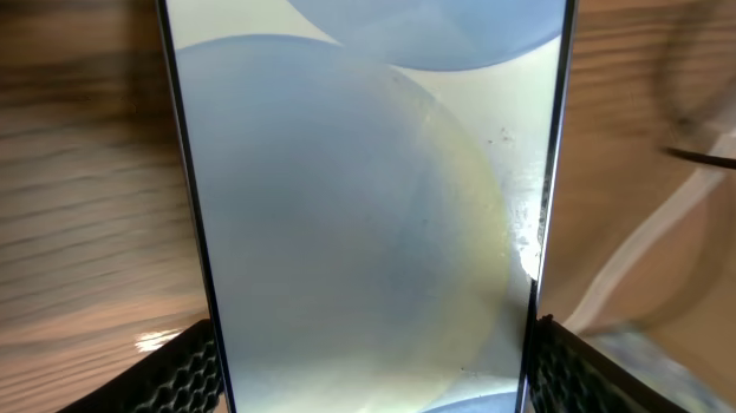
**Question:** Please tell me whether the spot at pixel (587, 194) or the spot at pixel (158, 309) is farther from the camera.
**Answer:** spot at pixel (587, 194)

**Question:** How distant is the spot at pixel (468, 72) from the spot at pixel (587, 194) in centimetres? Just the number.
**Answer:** 25.5

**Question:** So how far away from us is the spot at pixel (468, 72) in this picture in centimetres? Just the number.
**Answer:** 6.7

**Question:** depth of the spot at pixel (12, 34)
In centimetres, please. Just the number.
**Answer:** 7.4

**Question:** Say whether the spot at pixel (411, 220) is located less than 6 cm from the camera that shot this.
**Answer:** No.

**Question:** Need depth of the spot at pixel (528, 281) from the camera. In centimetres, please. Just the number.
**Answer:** 8.4

